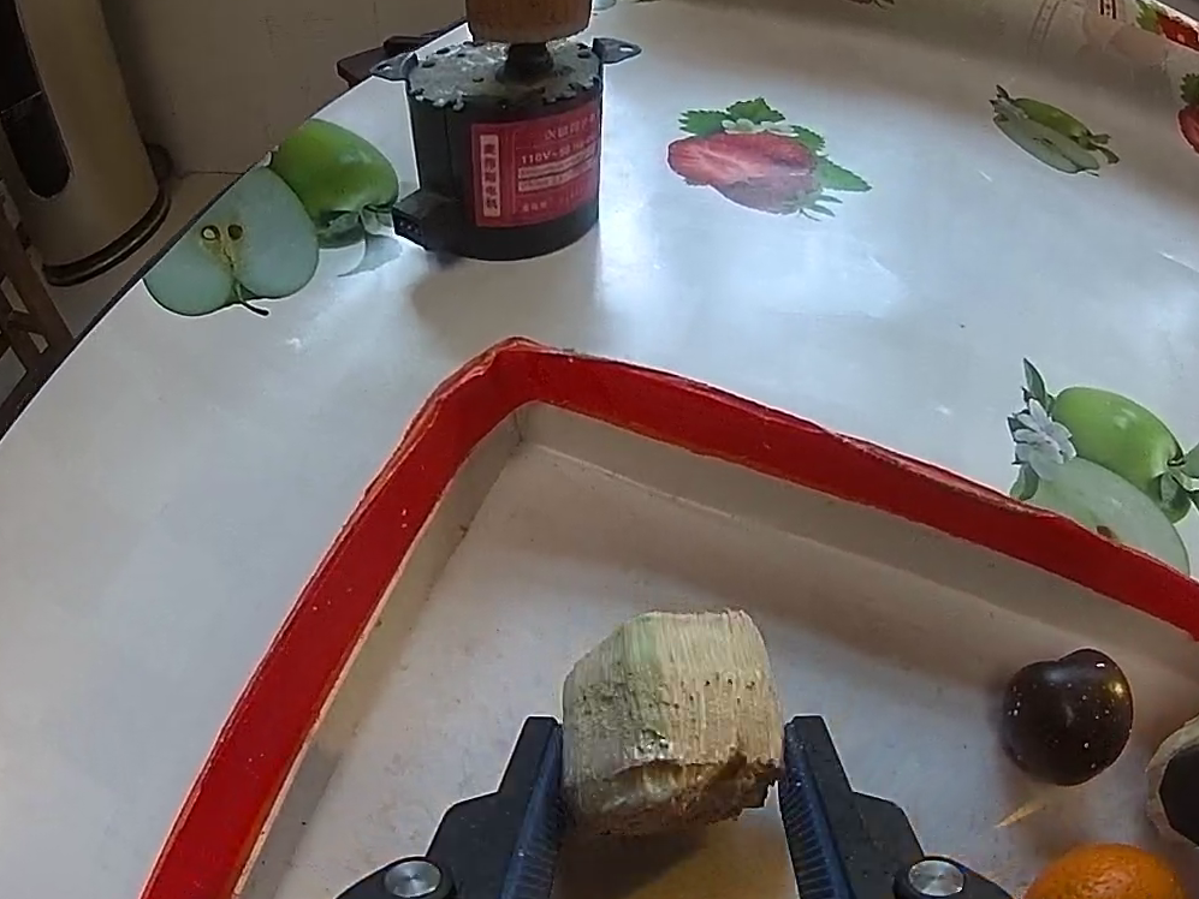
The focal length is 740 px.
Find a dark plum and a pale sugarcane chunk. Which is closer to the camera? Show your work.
Dark plum: pixel (1066, 710), depth ~ 12.3 cm
Pale sugarcane chunk: pixel (671, 710), depth ~ 10.2 cm
Compare the depths: 10.2 < 12.3
Answer: pale sugarcane chunk
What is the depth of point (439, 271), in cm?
20.4
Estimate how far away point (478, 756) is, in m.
0.131
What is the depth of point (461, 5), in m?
1.064
